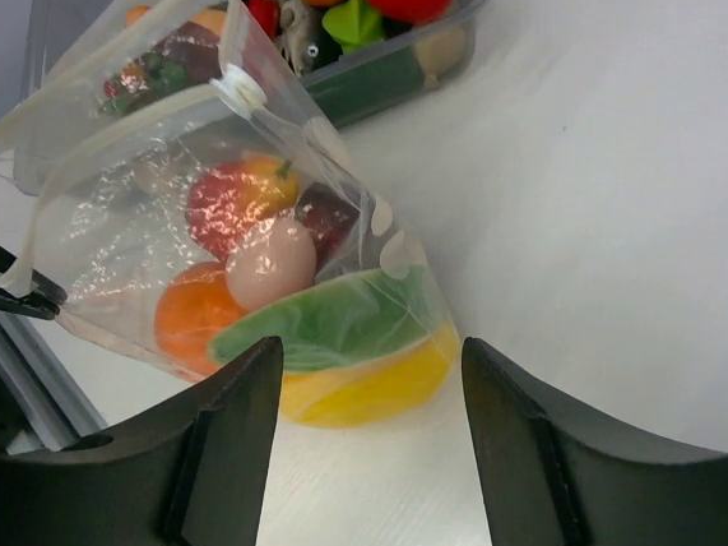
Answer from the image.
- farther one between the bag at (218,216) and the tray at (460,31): the tray
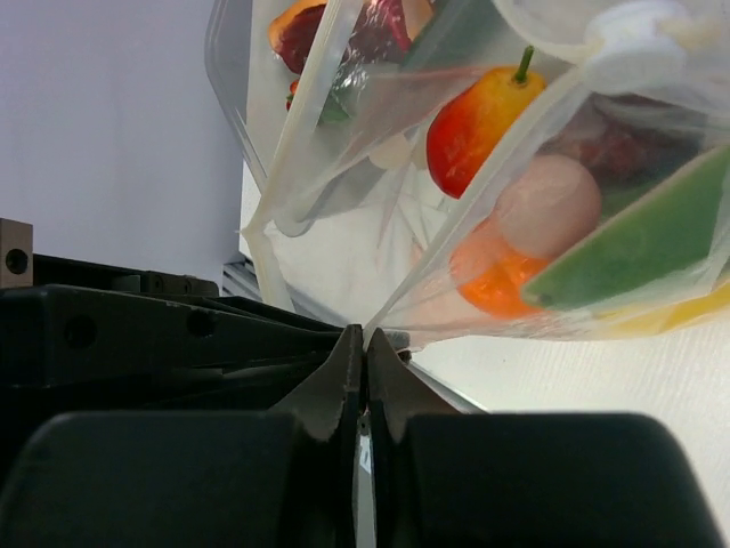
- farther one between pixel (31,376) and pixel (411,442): pixel (31,376)
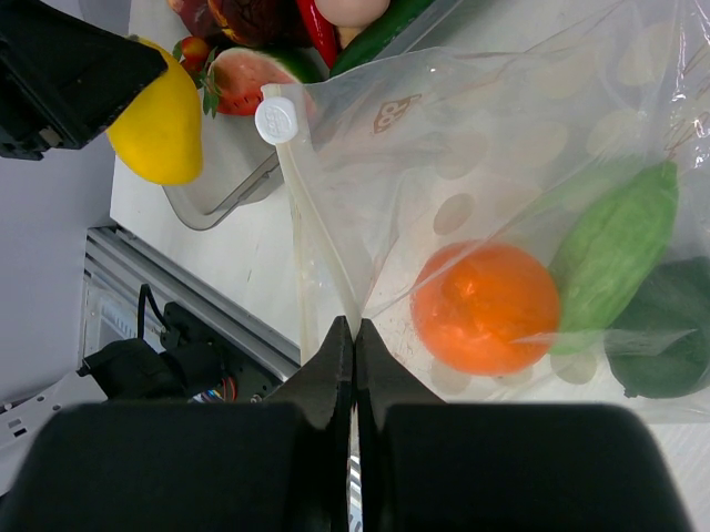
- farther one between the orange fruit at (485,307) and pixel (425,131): pixel (425,131)
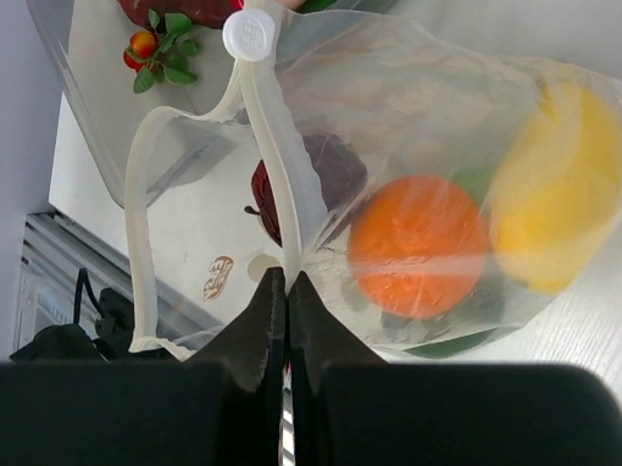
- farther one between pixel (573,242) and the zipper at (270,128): pixel (573,242)
